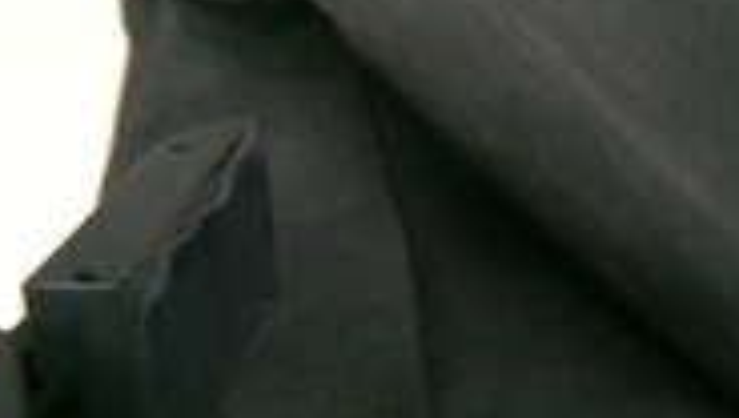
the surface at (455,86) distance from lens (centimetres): 13.4
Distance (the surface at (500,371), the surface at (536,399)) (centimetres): 0.7
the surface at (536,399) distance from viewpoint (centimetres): 12.4
